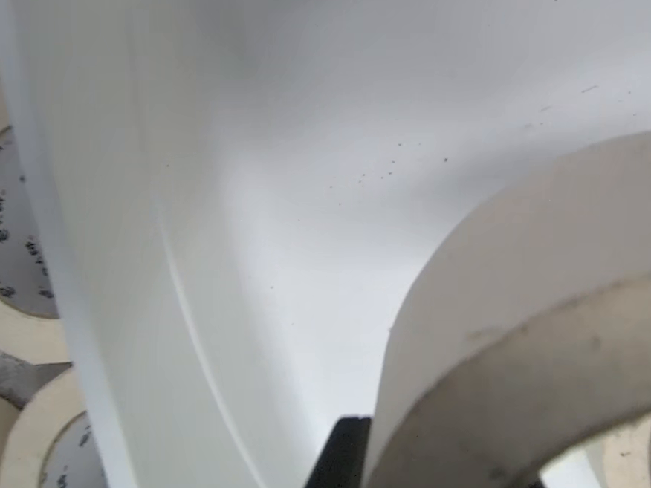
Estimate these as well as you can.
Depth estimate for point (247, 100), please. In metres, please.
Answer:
Roughly 0.241 m
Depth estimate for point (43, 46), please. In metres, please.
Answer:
Roughly 0.172 m
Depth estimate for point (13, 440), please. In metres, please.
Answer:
Roughly 0.258 m
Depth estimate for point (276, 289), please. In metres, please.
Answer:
Roughly 0.251 m
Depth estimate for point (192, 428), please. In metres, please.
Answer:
Roughly 0.204 m
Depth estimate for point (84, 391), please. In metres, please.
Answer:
Roughly 0.178 m
